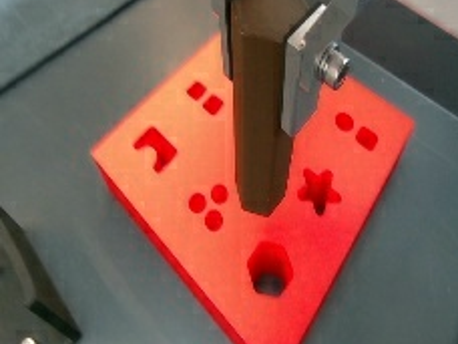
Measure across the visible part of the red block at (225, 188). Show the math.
Actual span ≈ 23.5 cm
Opposite edges: (115, 129), (347, 253)
Span in the image = √((347 - 115)² + (253 - 129)²) = 263 px
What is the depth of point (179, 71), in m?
0.352
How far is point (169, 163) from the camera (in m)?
0.293
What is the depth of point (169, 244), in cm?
25.6
